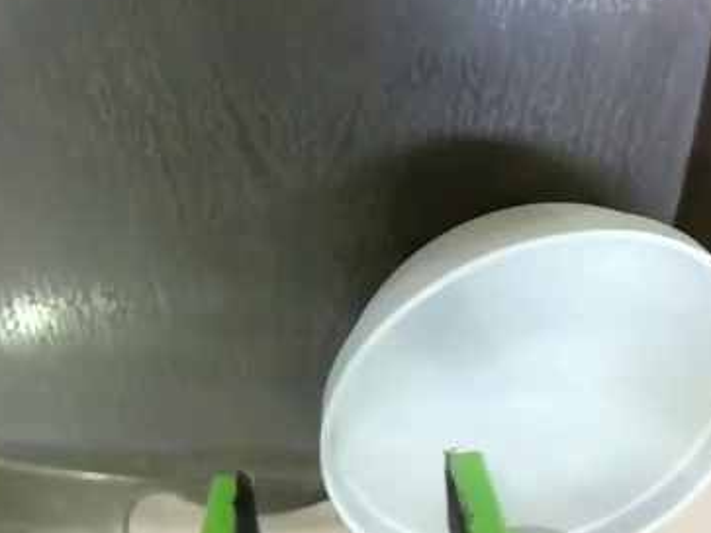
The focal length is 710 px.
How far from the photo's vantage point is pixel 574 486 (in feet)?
0.655

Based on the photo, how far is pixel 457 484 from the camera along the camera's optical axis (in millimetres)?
124

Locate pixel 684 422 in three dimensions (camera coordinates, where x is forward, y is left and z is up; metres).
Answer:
(0.187, -0.095, -0.045)

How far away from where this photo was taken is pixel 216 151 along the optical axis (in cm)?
18.4

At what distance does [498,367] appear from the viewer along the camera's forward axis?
0.639 ft

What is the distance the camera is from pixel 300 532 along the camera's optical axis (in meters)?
0.244

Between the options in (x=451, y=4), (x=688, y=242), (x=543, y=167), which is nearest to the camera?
(x=688, y=242)

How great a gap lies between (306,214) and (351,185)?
1.5 centimetres

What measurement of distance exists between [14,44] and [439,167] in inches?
4.66

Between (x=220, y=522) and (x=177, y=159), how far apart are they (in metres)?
0.102

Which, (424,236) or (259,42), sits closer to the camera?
(259,42)

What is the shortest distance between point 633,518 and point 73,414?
185 millimetres

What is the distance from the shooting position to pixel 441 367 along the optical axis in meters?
0.191

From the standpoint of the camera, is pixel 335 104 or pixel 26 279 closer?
pixel 335 104

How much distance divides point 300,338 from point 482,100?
0.291 feet

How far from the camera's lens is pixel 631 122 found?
0.182 m

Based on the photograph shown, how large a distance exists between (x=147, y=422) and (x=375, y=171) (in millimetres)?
117

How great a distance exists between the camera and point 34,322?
0.210 metres

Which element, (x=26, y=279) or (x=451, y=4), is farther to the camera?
(x=26, y=279)

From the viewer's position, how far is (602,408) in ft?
0.653

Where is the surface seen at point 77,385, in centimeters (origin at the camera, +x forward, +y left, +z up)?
(22.2, 9.2, -4.0)

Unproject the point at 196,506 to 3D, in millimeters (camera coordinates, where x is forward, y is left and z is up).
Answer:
(245, 57, -88)

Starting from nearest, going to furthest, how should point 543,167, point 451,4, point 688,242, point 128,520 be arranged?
point 688,242 < point 451,4 < point 543,167 < point 128,520
